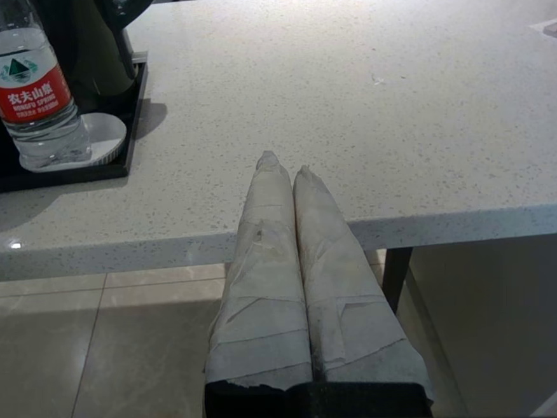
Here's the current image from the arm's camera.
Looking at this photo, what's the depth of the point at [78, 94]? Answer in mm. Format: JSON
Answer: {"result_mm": 427}
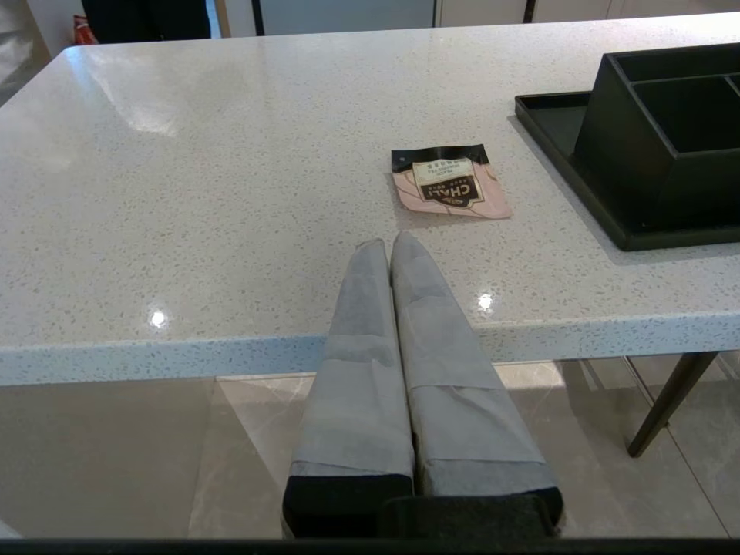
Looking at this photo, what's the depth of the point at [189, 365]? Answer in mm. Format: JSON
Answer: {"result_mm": 324}
